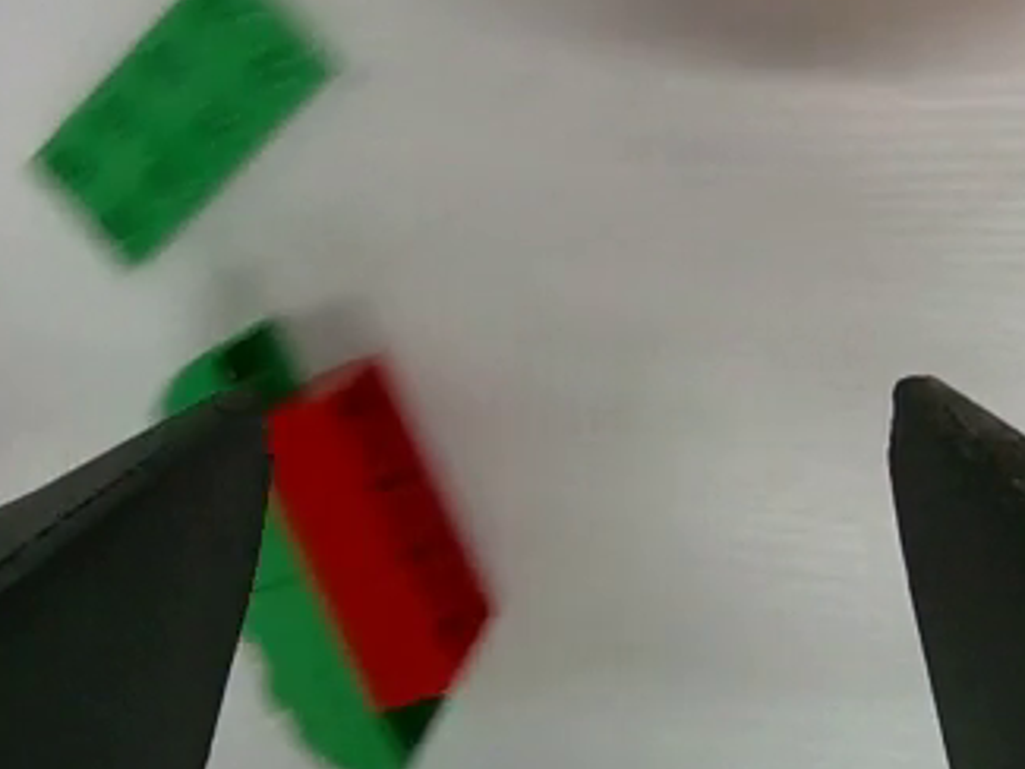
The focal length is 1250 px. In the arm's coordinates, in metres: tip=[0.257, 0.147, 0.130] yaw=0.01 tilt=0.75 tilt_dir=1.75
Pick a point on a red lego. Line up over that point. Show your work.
Red lego: pixel (357, 499)
Going straight down, the gripper lands at: (681, 273)
Error right in the picture ≈ -0.059 m
Error up in the picture ≈ -0.039 m
Picture right, in the arm's axes = (cos(yaw), sin(yaw)) = (cos(0.01), sin(0.01)) = (1.000, 0.010)
Picture up, in the arm's axes = (-sin(yaw), cos(yaw)) = (-0.010, 1.000)
Move = error right × picture right + error up × picture up = -0.059 × (1.000, 0.010) + (-0.039) × (-0.010, 1.000) = (-0.059, -0.040) m
Target = tip + move = (0.257, 0.147) + (-0.059, -0.040) = (0.198, 0.107) m
Distance to move = √((-0.059)² + (-0.040)²) = 0.071 m
Lined up before moving (within 0.02 m)? 0.071 ≥ 0.02, so no
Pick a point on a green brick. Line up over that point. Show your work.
Green brick: pixel (225, 67)
Going straight down, the gripper lands at: (681, 273)
Error right in the picture ≈ -0.090 m
Error up in the picture ≈ 0.043 m
Picture right, in the arm's axes = (cos(yaw), sin(yaw)) = (cos(0.01), sin(0.01)) = (1.000, 0.010)
Picture up, in the arm's axes = (-sin(yaw), cos(yaw)) = (-0.010, 1.000)
Move = error right × picture right + error up × picture up = -0.090 × (1.000, 0.010) + 0.043 × (-0.010, 1.000) = (-0.090, 0.042) m
Target = tip + move = (0.257, 0.147) + (-0.090, 0.042) = (0.167, 0.189) m
Distance to move = √((-0.090)² + 0.042²) = 0.099 m
Lined up before moving (within 0.02 m)? 0.099 ≥ 0.02, so no
